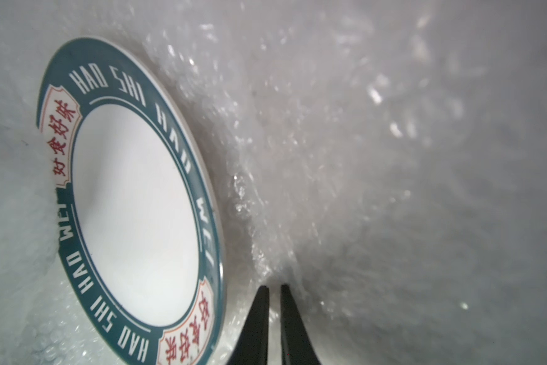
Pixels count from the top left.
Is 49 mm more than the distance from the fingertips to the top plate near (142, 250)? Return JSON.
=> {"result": false}
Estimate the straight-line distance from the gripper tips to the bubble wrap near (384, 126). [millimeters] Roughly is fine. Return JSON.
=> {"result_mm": 80}
